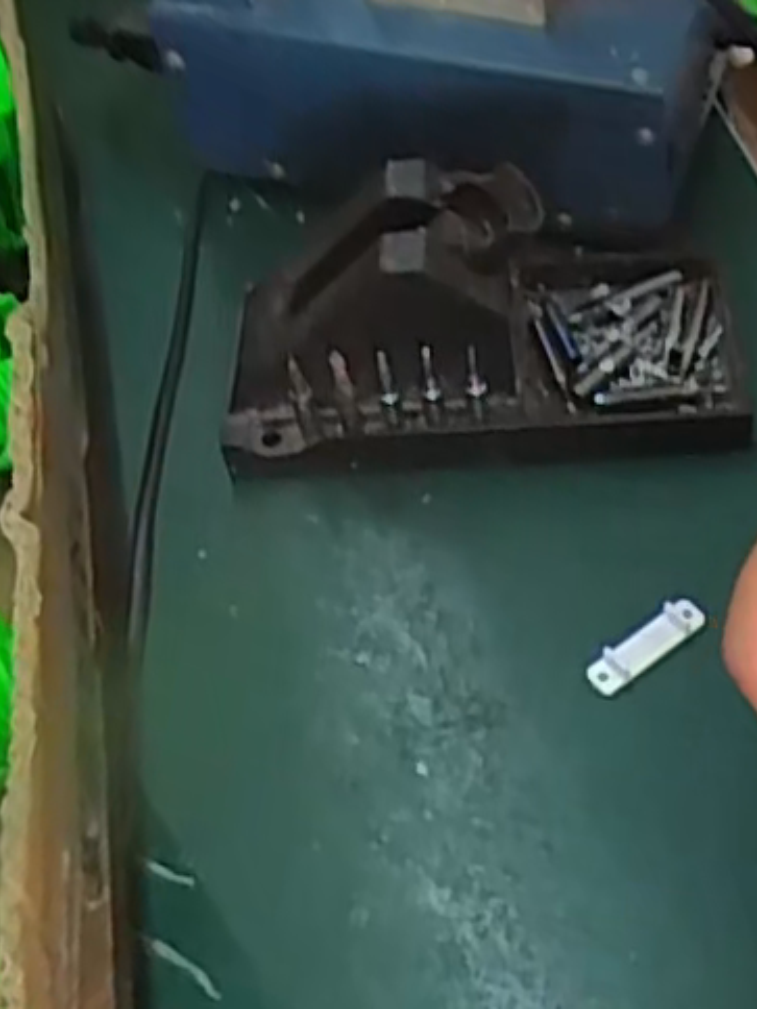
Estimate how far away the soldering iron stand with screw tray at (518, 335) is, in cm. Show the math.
Edges: (236, 345), (733, 322)
Actual span ≈ 15.0 cm
Apparent span = √((733 - 236)² + (345 - 322)²) = 498 px
Focal length ≈ 1290 px
Distance from the camera = focal length · actual span / apparent span = 1290 · 15.0 / 498 = 38.9 cm
